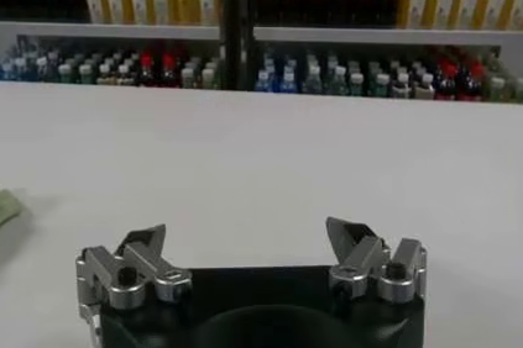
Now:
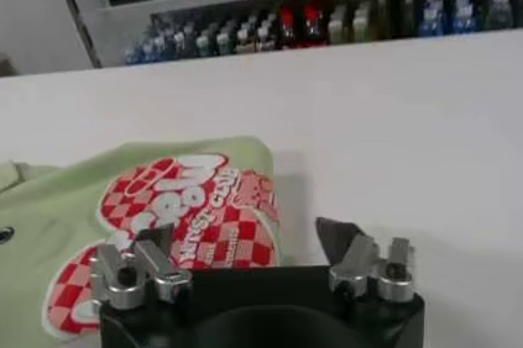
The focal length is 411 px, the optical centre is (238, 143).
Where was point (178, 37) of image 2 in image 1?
[41, 61]
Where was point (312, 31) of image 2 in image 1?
[167, 74]
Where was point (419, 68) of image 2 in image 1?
[197, 110]
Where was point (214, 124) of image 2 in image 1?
[29, 134]
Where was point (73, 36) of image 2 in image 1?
out of view
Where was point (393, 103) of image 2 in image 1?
[168, 132]
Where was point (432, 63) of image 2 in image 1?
[206, 108]
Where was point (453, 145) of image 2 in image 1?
[191, 161]
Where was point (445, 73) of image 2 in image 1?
[211, 116]
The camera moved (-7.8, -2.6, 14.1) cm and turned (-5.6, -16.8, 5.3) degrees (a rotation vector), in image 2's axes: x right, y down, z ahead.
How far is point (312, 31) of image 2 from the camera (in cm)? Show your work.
Match in image 1: (167, 74)
Lens distortion: small
With the camera's turn undone = (167, 74) rotated by (5.6, 16.8, -5.3) degrees = (280, 34)
Disparity in x = 280 − 312 = -32 px
Pixels from centre = 280 − 238 = 42 px
Depth = (focal length × move right − pixels from centre × move ahead) / disparity = (411 × (-7.8) − 42 × 14.1) / (-32) = (-3205.8 − 592.2) / (-32) = -3798 / (-32) = 118.7 cm
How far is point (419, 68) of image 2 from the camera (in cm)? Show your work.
Match in image 1: (197, 110)
Lens distortion: small
With the camera's turn undone = (197, 110) rotated by (5.6, 16.8, -5.3) degrees = (314, 67)
Disparity in x = 314 − 419 = -105 px
Pixels from centre = 314 − 238 = 76 px
Depth = (focal length × move right − pixels from centre × move ahead) / disparity = (411 × (-7.8) − 76 × 14.1) / (-105) = (-3205.8 − 1071.6) / (-105) = -4277.4 / (-105) = 40.7 cm
